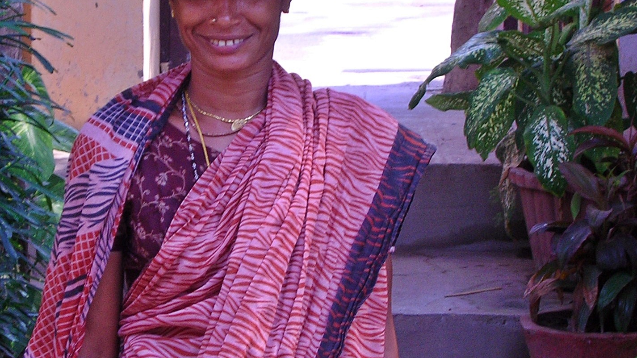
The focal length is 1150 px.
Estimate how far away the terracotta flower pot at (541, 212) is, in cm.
396.1
